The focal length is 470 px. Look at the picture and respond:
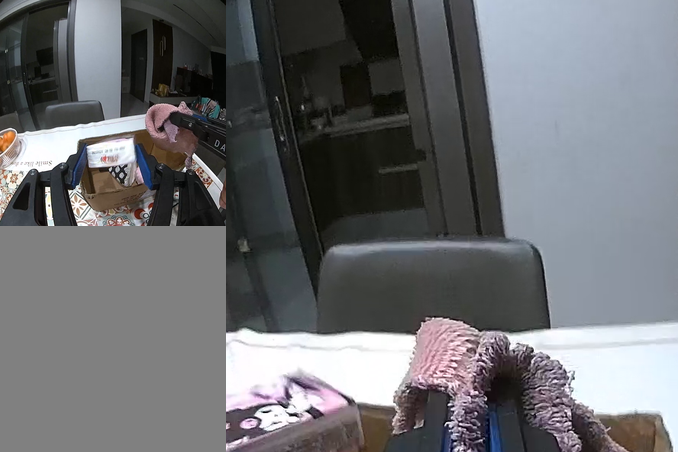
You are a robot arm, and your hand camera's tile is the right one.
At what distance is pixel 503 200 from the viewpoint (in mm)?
1425

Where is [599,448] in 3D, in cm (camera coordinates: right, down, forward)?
(4.1, 6.1, 11.6)

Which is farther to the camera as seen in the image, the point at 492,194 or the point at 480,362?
the point at 492,194

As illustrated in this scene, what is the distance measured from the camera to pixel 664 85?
1195 mm

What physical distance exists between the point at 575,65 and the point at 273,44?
1.014 m

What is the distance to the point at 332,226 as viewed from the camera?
3.500 m

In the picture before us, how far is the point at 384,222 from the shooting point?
3.437 meters

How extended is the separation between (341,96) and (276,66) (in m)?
2.295

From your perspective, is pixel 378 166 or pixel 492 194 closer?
pixel 492 194

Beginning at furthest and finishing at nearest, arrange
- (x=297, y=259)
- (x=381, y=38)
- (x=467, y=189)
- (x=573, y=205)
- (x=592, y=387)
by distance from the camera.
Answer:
(x=381, y=38) → (x=297, y=259) → (x=467, y=189) → (x=573, y=205) → (x=592, y=387)

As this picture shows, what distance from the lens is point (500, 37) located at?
1255 mm

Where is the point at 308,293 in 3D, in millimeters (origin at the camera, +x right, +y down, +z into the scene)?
(-599, 273, 1880)

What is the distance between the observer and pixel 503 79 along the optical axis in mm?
1296

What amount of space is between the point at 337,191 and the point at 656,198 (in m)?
2.800

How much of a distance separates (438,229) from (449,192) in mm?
201

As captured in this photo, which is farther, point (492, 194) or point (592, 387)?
point (492, 194)

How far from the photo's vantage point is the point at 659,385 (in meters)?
0.466

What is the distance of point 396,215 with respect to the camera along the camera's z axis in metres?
3.537

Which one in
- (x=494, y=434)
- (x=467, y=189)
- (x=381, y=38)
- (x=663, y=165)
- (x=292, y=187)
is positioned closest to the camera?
(x=494, y=434)

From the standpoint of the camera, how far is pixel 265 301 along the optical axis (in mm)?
1935

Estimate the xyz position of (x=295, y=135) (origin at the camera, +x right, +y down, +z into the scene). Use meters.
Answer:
(-0.571, -0.339, 1.635)

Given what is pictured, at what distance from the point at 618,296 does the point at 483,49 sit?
0.875 metres

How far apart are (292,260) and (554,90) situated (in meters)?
1.203
